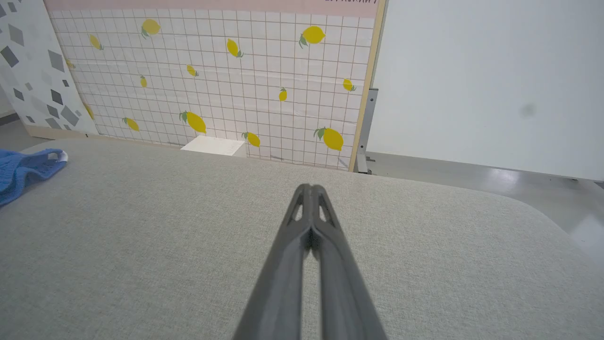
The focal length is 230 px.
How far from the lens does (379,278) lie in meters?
0.247

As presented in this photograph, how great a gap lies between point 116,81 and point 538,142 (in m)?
1.781

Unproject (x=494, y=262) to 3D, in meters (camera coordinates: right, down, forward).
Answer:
(0.232, 0.113, 0.275)

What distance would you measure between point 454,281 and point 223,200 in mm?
304

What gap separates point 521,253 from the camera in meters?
0.291

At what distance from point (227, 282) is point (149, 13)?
0.975 m

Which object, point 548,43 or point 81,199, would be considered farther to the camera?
point 548,43

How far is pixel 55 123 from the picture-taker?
1160 mm

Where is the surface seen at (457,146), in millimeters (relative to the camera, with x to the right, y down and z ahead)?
(682, -99, 1014)

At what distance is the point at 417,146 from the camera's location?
3.441ft

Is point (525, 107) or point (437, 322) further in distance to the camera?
point (525, 107)

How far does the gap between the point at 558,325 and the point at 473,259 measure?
0.298ft

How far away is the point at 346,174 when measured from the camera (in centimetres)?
43.8

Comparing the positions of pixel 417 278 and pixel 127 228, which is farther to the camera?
pixel 127 228

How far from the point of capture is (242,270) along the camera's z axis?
24.8cm

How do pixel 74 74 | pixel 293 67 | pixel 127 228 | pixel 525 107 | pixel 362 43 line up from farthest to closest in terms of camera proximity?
pixel 74 74 > pixel 525 107 > pixel 293 67 > pixel 362 43 > pixel 127 228

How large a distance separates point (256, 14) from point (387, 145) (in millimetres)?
743

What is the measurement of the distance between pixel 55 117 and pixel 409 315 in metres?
1.685

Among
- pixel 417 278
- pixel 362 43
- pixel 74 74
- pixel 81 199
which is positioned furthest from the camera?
pixel 74 74

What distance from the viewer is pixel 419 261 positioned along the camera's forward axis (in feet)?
0.883

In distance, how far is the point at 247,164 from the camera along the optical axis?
1.468ft

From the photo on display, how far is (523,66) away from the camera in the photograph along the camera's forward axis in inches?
32.06

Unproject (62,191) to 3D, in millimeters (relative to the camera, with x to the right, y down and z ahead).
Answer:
(-366, 35, 343)
